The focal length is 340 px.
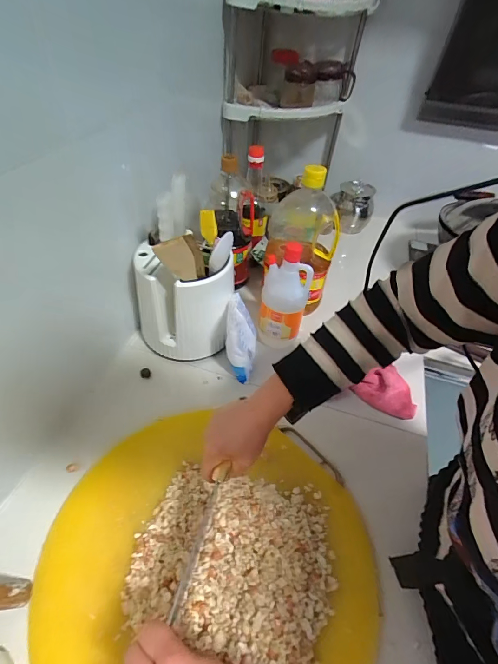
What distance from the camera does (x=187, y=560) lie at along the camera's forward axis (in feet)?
1.398

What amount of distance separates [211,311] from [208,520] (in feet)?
1.121

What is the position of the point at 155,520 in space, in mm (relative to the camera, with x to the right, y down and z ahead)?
(-127, 256, 461)

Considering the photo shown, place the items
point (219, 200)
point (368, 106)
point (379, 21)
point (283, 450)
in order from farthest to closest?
point (368, 106)
point (379, 21)
point (219, 200)
point (283, 450)

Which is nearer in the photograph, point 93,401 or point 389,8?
point 93,401

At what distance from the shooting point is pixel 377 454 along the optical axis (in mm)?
586

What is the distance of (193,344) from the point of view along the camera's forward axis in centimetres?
66.5

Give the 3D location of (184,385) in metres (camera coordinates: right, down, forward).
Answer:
(-0.125, 0.103, 0.656)

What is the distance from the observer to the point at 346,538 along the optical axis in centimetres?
49.2

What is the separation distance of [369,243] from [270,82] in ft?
1.815

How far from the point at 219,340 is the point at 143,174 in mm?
836

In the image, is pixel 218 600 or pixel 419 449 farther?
pixel 419 449

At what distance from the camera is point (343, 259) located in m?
1.140

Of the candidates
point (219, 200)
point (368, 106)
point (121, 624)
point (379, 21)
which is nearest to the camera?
point (121, 624)

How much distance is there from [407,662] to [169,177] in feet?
4.497

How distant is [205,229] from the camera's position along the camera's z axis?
2.083 feet

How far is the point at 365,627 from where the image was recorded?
0.415m

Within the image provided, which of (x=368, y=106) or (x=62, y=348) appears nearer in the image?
(x=62, y=348)

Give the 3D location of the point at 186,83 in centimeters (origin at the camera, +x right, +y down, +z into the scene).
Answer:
(-14.3, -56.8, 78.9)

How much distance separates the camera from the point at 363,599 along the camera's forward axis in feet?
1.436

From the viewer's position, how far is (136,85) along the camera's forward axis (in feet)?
2.580

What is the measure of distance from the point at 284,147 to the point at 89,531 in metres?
1.112

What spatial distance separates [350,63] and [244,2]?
298 mm
